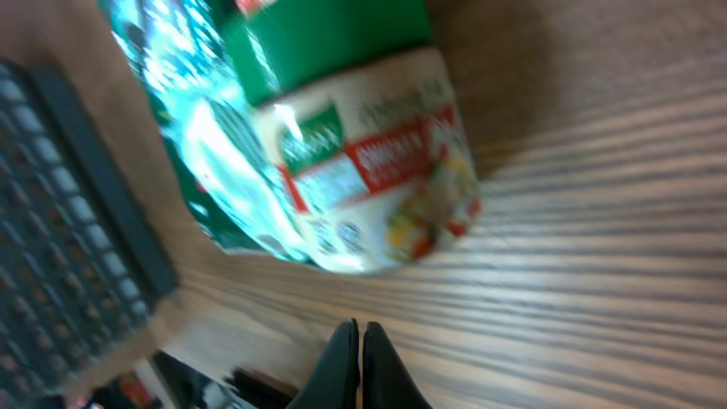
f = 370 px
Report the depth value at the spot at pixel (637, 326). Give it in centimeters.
The camera is 13.3cm from the spot at pixel (637, 326).
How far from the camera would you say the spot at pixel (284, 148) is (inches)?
Its depth is about 4.2in.
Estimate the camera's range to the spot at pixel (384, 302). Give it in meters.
0.222m, roughly.
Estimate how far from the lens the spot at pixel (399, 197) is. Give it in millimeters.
Somewhere near 103mm.
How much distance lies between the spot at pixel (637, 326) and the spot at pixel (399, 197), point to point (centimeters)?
Best guess: 10.6cm.
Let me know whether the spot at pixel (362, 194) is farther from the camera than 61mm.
Yes.
